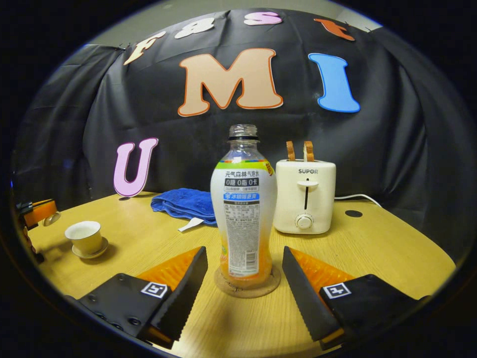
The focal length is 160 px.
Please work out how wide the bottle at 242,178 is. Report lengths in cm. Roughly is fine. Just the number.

6

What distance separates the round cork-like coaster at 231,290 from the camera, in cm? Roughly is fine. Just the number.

17

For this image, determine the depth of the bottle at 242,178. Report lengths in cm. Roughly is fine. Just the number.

13

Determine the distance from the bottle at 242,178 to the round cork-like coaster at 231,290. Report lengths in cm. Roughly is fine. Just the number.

18

